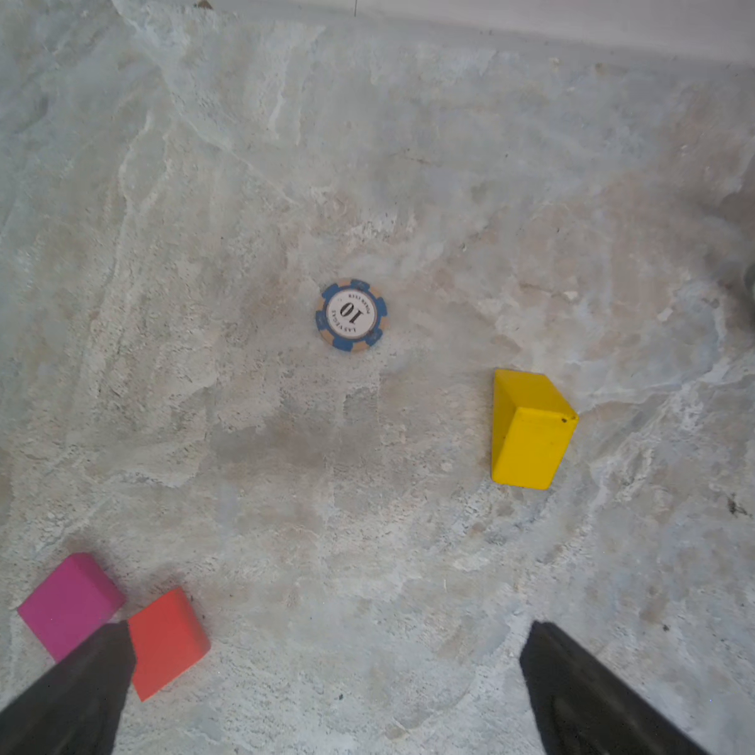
Direction to move the gripper sideways, away from the magenta block at 69,604: right.
On the horizontal axis of the image, the red block at 167,640 is positioned relative to the gripper on the left.
